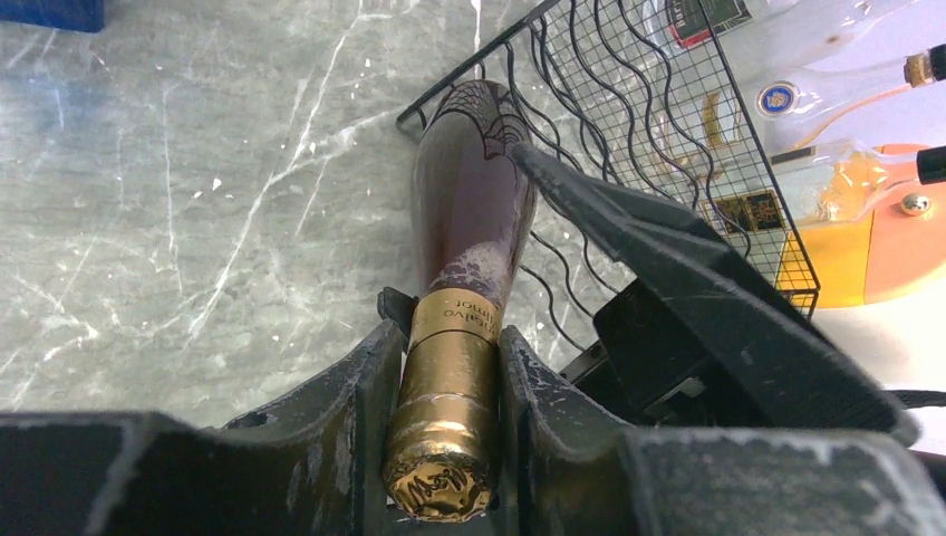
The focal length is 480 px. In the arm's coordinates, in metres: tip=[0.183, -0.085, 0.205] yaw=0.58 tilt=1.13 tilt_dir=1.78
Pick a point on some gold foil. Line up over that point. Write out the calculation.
Gold foil: pixel (442, 462)
Going straight down, the gripper lands at: (273, 325)
Error right in the picture ≈ -0.061 m (as if seen from straight overhead; perspective puts the point's pixel right of the landing spot)
Error up in the picture ≈ -0.013 m
Picture right, in the arm's axes = (cos(yaw), sin(yaw)) = (cos(0.58), sin(0.58)) = (0.836, 0.548)
Picture up, in the arm's axes = (-sin(yaw), cos(yaw)) = (-0.548, 0.836)
Move = error right · picture right + error up · picture up = -0.061 · (0.836, 0.548) + (-0.013) · (-0.548, 0.836) = (-0.044, -0.044) m
New position = tip + move = (0.183, -0.085) + (-0.044, -0.044) = (0.139, -0.129) m
Length of the move = √((-0.044)² + (-0.044)²) = 0.062 m
Lined up before the move (within 0.02 m)? 0.062 ≥ 0.02, so no
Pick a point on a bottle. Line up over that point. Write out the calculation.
Bottle: pixel (471, 190)
Going straight down, the gripper lands at: (273, 325)
Error right in the picture ≈ 0.015 m
Error up in the picture ≈ 0.049 m
Picture right, in the arm's axes = (cos(yaw), sin(yaw)) = (cos(0.58), sin(0.58)) = (0.836, 0.548)
Picture up, in the arm's axes = (-sin(yaw), cos(yaw)) = (-0.548, 0.836)
Move = error right · picture right + error up · picture up = 0.015 · (0.836, 0.548) + 0.049 · (-0.548, 0.836) = (-0.014, 0.049) m
New position = tip + move = (0.183, -0.085) + (-0.014, 0.049) = (0.169, -0.036) m
Length of the move = √((-0.014)² + 0.049²) = 0.051 m
Lined up before the move (within 0.02 m)? 0.051 ≥ 0.02, so no
